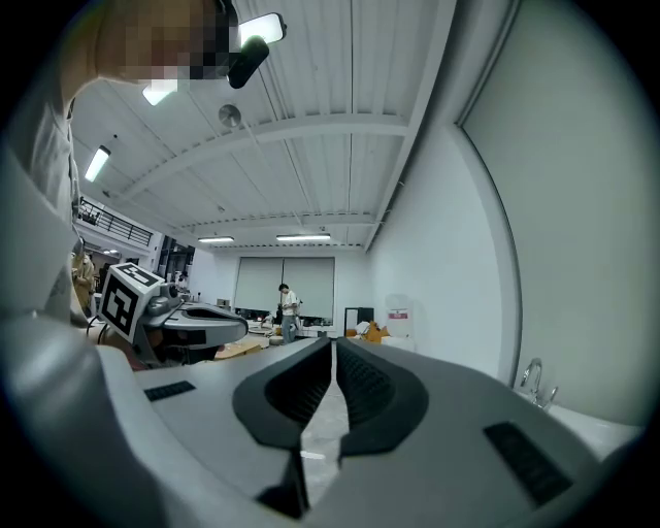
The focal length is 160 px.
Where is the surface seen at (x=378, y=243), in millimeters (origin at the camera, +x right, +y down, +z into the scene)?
(1092, -437, 3526)

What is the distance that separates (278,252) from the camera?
15.010 feet

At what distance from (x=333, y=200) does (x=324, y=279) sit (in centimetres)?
239.9

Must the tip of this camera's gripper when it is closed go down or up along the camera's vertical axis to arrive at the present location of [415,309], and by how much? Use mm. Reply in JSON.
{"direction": "down", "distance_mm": 455}

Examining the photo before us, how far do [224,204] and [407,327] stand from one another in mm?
3662

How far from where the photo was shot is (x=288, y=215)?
312.2 cm

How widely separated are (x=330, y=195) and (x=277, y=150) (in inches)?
43.71

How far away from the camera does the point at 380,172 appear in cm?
192.2

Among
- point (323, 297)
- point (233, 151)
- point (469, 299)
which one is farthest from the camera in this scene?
point (323, 297)

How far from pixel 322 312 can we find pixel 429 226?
368.6cm

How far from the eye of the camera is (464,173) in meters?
0.753

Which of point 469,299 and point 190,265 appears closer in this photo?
point 469,299

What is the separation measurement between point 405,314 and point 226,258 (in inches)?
212.54

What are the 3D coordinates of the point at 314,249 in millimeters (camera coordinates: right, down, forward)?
(-523, -399, 4527)

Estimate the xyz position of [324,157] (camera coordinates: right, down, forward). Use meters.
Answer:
(-0.094, -1.308, 1.723)

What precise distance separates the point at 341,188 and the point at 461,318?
223.6 cm

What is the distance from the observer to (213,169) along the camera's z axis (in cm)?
175.9

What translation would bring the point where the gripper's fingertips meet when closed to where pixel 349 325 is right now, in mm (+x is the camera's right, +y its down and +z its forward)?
(444, 1545, 3702)

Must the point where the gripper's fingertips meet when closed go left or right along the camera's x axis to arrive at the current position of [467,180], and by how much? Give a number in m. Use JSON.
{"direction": "right", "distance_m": 0.866}

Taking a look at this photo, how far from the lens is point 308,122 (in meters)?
1.141

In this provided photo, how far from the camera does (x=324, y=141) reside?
1.507 m

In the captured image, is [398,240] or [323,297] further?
[323,297]

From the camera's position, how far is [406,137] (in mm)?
1167

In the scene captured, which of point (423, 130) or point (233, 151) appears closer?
point (423, 130)

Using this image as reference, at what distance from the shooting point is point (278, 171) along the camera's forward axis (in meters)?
1.949

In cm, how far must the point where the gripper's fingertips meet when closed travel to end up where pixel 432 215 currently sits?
151.4

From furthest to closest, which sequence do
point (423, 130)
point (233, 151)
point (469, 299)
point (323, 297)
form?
1. point (323, 297)
2. point (233, 151)
3. point (423, 130)
4. point (469, 299)
